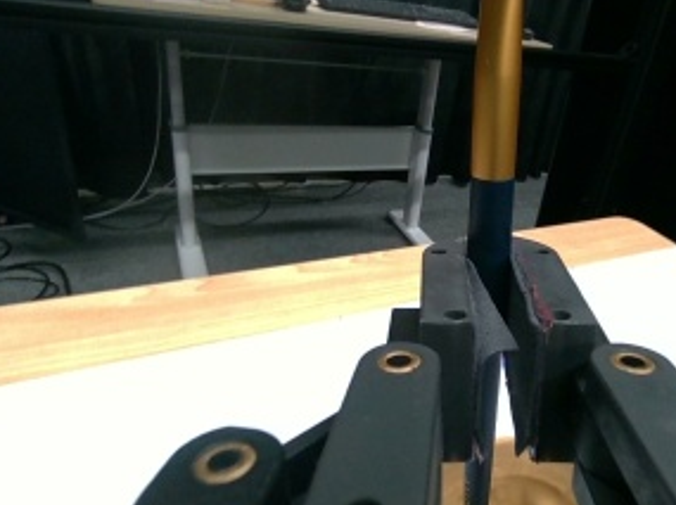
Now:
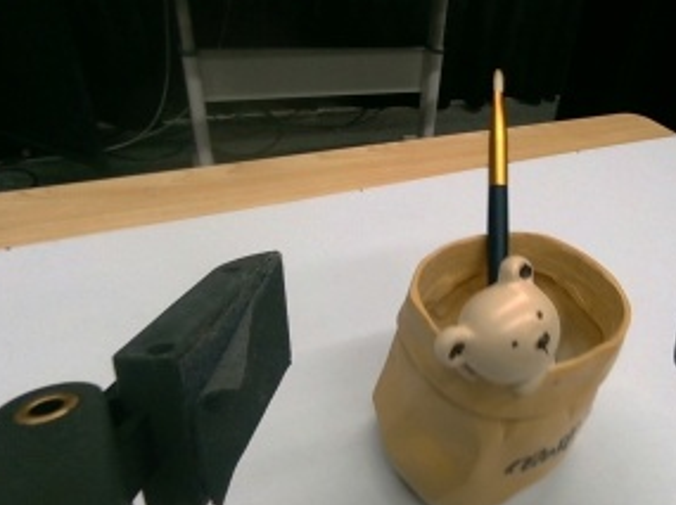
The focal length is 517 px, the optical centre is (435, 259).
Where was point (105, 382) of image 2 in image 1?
out of view
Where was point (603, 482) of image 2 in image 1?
out of view
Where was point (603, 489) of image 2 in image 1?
out of view
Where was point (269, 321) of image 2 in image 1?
on the gripper
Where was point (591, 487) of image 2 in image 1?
out of view
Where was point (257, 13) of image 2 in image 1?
[250, 91]
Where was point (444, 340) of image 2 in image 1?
out of view
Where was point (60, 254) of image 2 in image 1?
out of view
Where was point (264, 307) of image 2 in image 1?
on the gripper
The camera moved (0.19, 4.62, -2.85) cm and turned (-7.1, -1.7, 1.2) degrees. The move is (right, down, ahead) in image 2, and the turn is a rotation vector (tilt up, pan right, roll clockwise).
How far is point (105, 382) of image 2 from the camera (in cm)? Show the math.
Match in image 1: out of view, so can't triangulate
Depth by eye ≈ 21.6 cm
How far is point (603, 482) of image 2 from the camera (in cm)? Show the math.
Match in image 1: out of view, so can't triangulate
Depth by eye ≈ 20.6 cm
